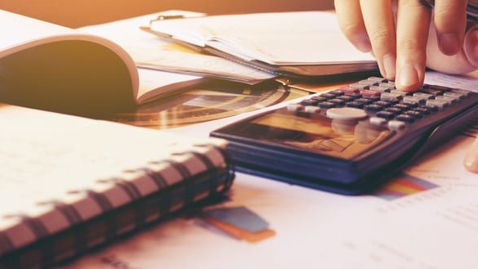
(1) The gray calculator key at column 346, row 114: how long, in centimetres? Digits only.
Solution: 2.3
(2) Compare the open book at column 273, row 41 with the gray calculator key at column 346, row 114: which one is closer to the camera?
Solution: gray calculator key
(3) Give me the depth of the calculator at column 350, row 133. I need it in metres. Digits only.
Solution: 0.551
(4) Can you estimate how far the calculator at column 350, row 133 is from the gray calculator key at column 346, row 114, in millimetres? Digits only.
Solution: 29
